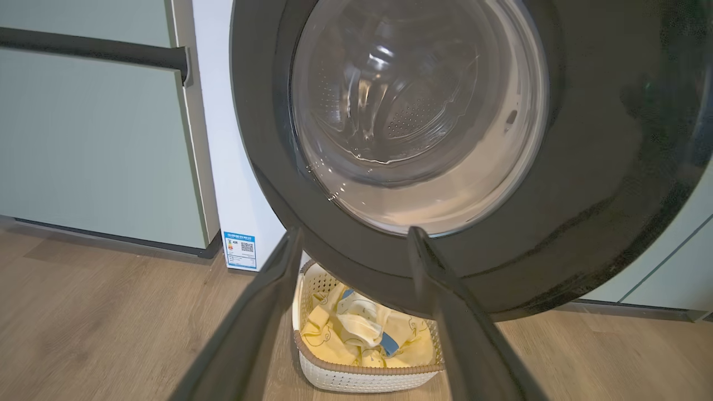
### What's the depth of the spot at pixel (191, 128) in this frame? (Unit: millimetres)
449 millimeters

### Which sits in front relative to the camera, the spot at pixel (652, 166) or the door at pixel (584, 195)?
the spot at pixel (652, 166)

### Check whether the distance from the camera to the dark handle bar at pixel (94, 50) is below 200 millimeters. (yes/no)
no

